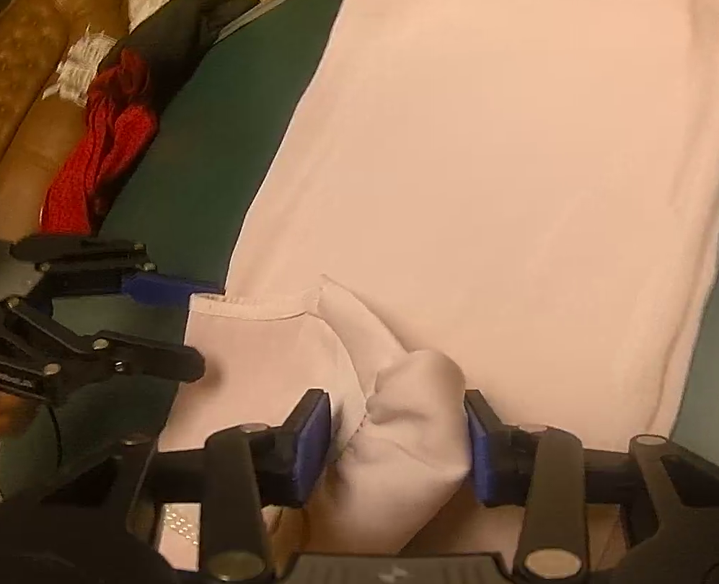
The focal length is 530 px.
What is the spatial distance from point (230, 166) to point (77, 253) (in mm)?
120

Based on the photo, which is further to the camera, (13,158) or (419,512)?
(13,158)

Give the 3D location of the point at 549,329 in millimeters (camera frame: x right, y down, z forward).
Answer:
(56, 11, 150)

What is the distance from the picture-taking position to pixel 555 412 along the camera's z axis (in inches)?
5.47

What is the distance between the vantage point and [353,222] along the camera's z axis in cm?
23.1

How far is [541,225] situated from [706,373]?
0.073 meters

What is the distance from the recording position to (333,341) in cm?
19.2

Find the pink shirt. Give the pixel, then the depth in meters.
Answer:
[506, 128], 0.192 meters

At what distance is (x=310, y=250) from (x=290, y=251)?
0.58 inches

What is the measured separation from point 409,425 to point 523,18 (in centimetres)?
18.7

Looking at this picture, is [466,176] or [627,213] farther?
[466,176]

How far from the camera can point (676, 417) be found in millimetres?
115

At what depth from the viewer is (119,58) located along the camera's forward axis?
514mm

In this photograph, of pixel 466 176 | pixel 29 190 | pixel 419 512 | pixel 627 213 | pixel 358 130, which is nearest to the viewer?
pixel 419 512

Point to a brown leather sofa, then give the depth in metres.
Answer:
[3,79], 1.392 metres

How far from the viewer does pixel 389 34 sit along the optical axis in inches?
10.95

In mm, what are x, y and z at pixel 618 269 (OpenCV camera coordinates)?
(74, -6, 141)

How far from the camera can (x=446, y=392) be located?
0.128 meters

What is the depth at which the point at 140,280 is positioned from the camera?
0.957ft
